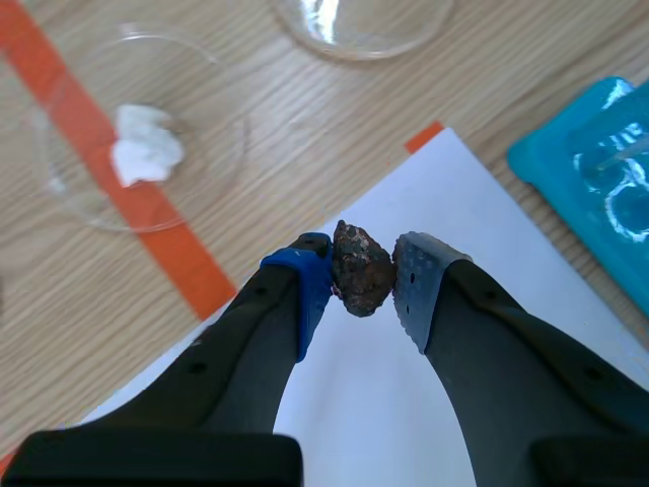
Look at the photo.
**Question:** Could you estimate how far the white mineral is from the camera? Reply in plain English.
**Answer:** The camera is 16.2 centimetres from the white mineral.

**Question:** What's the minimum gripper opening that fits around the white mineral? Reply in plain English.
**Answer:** About 2.6 centimetres across.

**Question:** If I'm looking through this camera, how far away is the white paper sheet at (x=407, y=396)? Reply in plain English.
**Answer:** 16.3 centimetres.

